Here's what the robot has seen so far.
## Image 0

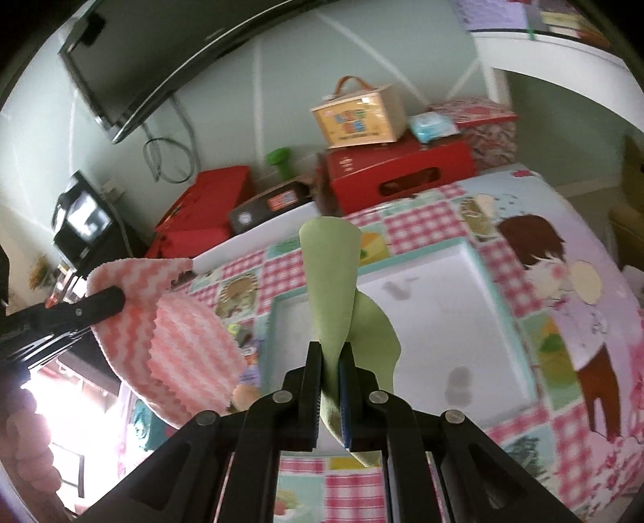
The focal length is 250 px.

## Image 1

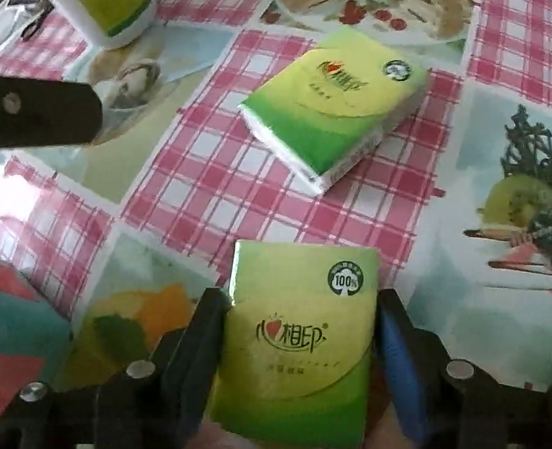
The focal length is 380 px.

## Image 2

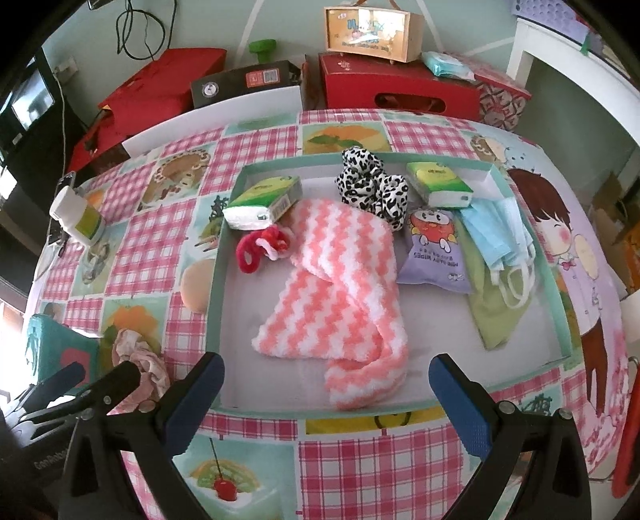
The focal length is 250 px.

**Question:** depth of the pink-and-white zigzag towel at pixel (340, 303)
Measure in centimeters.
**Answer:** 18.1

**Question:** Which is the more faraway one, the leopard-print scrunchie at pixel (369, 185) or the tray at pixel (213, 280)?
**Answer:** leopard-print scrunchie

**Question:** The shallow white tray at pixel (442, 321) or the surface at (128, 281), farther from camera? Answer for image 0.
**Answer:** shallow white tray at pixel (442, 321)

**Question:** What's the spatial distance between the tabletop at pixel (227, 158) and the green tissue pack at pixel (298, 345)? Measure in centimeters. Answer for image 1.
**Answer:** 9.1

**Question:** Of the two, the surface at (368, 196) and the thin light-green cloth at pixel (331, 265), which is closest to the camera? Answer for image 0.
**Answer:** thin light-green cloth at pixel (331, 265)

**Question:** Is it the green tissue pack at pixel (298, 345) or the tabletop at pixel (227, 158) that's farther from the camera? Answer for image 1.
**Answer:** tabletop

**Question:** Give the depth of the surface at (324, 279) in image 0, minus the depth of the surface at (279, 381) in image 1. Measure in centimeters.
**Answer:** 3.0

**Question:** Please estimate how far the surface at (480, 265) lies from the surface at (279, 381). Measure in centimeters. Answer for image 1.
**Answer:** 8.2

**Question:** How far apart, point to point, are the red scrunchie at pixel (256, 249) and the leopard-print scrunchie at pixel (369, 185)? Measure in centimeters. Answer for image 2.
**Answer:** 11.2

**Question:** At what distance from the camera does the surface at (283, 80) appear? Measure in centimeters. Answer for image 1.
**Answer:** 14.3

